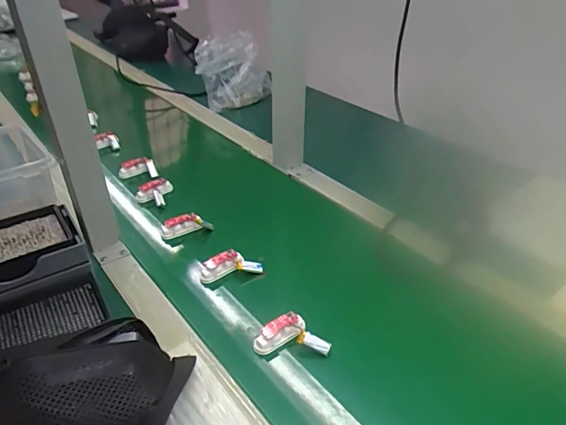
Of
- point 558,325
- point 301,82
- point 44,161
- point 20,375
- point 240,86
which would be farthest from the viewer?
point 240,86

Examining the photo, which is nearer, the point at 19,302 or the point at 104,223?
the point at 19,302

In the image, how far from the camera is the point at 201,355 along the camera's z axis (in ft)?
1.500

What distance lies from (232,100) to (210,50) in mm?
115

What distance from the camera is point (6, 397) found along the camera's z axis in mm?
315

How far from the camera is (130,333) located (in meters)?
0.398

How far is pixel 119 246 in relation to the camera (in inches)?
23.14

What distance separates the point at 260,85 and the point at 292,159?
12.55 inches

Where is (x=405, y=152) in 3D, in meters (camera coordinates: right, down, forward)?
(0.279, -0.137, 0.995)

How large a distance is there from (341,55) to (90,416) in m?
0.656

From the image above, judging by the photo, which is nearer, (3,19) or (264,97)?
(264,97)

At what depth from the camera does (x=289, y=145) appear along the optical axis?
77.9cm

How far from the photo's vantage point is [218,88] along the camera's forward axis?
1.039 m

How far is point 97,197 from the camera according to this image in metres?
1.057

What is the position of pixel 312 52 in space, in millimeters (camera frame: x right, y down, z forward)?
(49, -263, 720)

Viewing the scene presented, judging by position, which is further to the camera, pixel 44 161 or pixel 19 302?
pixel 44 161

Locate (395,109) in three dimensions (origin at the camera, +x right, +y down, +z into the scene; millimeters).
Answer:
(231, -212, 896)

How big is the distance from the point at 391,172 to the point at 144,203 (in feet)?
1.893

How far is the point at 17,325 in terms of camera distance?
47.1 cm

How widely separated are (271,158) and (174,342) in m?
0.441

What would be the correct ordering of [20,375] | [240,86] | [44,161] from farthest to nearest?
1. [240,86]
2. [44,161]
3. [20,375]

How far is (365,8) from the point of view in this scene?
0.750 metres

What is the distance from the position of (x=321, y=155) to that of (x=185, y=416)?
62.1 cm
